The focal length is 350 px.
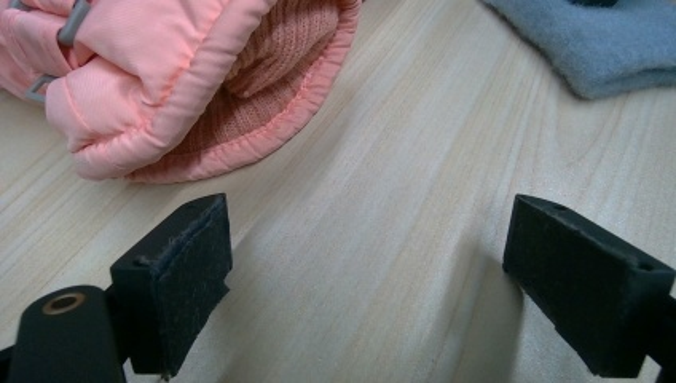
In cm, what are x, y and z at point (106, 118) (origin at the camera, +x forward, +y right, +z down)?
(8.3, -5.6, -1.8)

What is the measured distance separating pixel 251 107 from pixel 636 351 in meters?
0.112

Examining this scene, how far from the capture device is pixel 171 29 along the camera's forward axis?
81 mm

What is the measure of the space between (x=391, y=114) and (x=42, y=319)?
0.367ft

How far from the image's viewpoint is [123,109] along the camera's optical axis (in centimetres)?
8.3

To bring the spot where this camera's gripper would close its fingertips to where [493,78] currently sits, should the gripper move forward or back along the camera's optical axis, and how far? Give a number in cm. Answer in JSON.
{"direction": "forward", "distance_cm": 2.4}

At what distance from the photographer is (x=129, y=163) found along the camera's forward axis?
0.085 metres

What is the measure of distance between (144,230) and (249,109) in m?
0.050

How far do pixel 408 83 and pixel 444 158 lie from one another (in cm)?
3.6

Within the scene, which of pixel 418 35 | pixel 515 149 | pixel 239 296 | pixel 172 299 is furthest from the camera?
pixel 418 35

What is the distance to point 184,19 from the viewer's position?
8.2cm

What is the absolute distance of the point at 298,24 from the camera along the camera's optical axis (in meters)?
0.100

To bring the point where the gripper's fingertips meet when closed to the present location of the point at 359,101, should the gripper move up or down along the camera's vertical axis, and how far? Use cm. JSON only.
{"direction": "up", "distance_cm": 4.2}

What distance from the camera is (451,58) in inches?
5.64

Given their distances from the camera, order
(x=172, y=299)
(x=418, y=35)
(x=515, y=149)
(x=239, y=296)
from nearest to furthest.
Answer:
1. (x=172, y=299)
2. (x=239, y=296)
3. (x=515, y=149)
4. (x=418, y=35)

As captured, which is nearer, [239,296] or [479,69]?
[239,296]

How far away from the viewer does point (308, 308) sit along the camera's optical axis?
0.096 meters

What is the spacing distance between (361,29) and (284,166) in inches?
3.02

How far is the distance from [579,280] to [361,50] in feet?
0.379

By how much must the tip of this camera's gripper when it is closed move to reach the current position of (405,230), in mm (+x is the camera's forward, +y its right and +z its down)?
(-6, 11, 5)

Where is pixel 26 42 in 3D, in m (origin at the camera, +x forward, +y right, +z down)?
(0.089, -0.080, -0.038)

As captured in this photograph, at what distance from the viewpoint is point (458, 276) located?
0.101 metres

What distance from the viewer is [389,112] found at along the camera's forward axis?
0.130m

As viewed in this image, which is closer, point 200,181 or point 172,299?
point 172,299

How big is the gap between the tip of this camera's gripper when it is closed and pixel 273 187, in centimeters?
3.2

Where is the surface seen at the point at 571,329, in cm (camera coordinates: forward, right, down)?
(7.0, 4.8, 2.8)

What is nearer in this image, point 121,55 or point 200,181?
point 121,55
